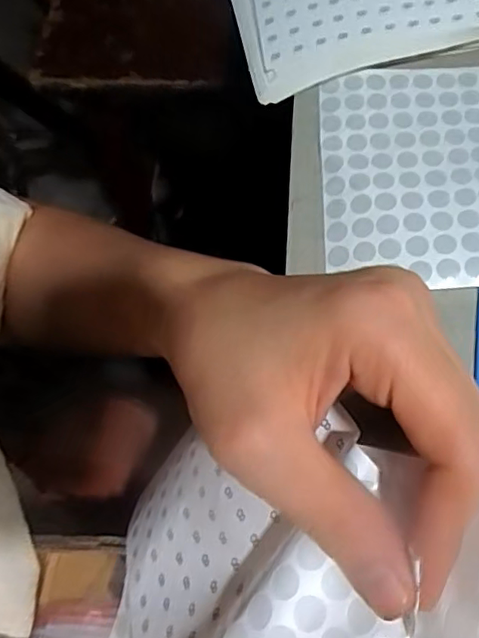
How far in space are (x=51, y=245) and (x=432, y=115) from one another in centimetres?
21.7

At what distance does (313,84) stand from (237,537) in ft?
0.69

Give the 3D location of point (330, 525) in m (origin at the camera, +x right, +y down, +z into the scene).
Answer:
(0.027, 0.057, 0.159)

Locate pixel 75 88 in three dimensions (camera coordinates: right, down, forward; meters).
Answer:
(-0.191, -0.290, 0.752)

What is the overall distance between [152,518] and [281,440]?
0.13 metres

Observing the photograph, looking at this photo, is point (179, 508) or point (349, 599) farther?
point (179, 508)

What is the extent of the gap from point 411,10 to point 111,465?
1.086ft

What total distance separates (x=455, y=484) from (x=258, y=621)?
0.08 meters

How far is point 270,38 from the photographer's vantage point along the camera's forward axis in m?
0.29

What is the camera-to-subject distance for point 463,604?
0.505 feet

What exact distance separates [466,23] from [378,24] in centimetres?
4.4

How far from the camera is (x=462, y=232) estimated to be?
227 mm

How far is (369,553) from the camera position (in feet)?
0.52

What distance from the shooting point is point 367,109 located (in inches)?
10.47

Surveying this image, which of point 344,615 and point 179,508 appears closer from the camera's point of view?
point 344,615

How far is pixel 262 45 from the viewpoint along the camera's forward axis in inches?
11.41

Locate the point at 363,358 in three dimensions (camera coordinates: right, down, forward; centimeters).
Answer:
(3.5, 1.0, 15.2)

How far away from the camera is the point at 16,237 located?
361 millimetres

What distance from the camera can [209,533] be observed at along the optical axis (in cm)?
23.6

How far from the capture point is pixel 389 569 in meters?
0.16
